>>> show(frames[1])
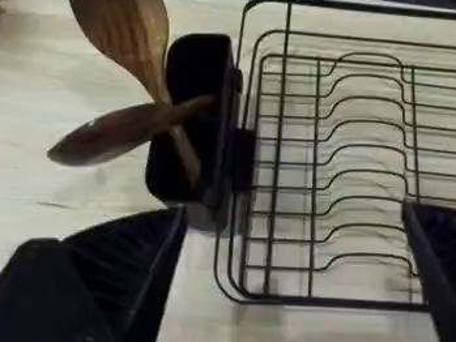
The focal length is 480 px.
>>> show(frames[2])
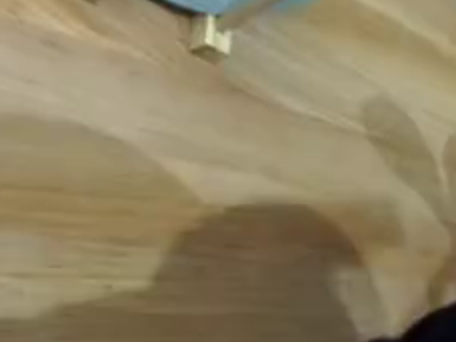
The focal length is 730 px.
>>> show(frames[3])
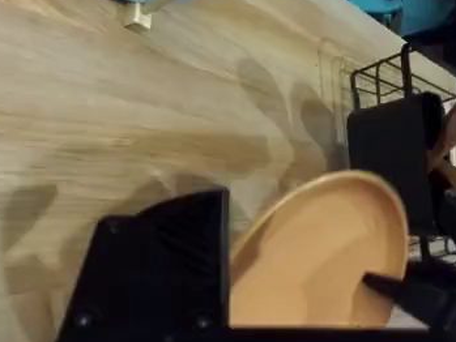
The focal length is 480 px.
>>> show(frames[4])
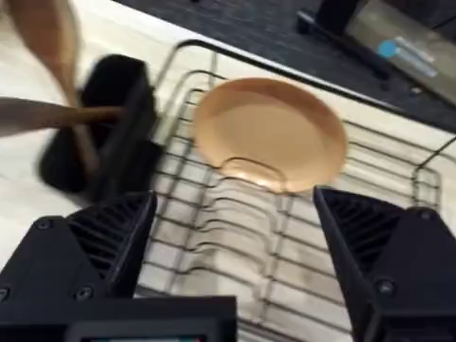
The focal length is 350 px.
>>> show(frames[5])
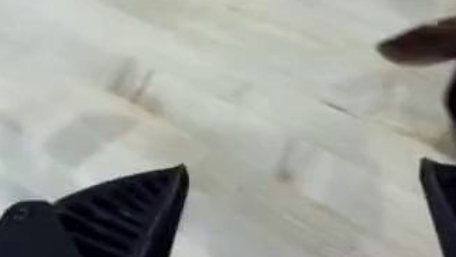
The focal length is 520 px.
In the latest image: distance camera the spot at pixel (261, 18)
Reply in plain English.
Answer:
The range from the camera to the spot at pixel (261, 18) is 22.6 inches.
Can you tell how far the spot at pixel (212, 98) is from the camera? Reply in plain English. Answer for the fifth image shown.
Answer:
The spot at pixel (212, 98) lies at roughly 22.1 inches from the camera.
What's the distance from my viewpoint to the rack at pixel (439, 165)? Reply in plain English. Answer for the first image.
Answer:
Measured from the camera, the rack at pixel (439, 165) is 19.7 inches away.
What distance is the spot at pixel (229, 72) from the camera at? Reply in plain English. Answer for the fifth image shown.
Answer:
The range from the camera to the spot at pixel (229, 72) is 22.3 inches.
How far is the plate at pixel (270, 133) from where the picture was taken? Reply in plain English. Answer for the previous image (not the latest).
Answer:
The plate at pixel (270, 133) is at a depth of 16.1 inches.
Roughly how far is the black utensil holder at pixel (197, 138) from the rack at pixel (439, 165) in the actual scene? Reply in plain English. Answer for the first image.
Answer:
The Euclidean distance from the black utensil holder at pixel (197, 138) to the rack at pixel (439, 165) measures 10.4 inches.
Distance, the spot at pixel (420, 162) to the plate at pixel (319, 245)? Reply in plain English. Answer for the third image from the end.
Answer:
The distance of the spot at pixel (420, 162) from the plate at pixel (319, 245) is about 8.9 inches.
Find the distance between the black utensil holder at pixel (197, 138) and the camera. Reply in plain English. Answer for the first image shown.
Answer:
Along the camera's viewing axis, the black utensil holder at pixel (197, 138) is 17.8 inches out.
